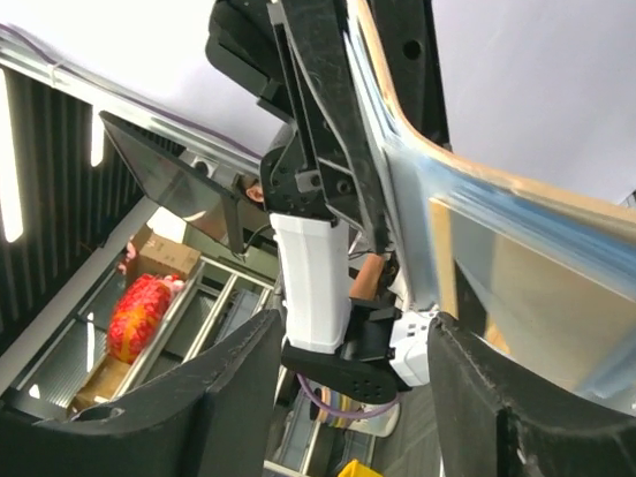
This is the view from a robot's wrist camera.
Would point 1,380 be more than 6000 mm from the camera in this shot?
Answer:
No.
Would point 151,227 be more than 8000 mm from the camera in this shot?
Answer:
No.
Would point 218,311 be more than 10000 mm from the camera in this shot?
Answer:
No.
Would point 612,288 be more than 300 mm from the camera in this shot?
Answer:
No.
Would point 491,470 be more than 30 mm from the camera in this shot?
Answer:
Yes.
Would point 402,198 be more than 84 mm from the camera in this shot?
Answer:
Yes.
